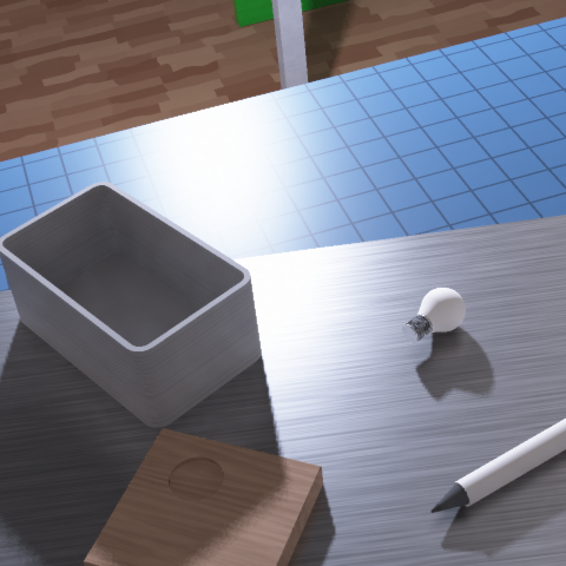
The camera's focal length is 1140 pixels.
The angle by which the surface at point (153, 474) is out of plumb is 90°.
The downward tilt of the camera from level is 41°.
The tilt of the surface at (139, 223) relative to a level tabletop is 90°.
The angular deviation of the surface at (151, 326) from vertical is 90°.
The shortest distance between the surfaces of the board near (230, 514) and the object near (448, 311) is 12 centimetres.
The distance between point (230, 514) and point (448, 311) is 20 centimetres.
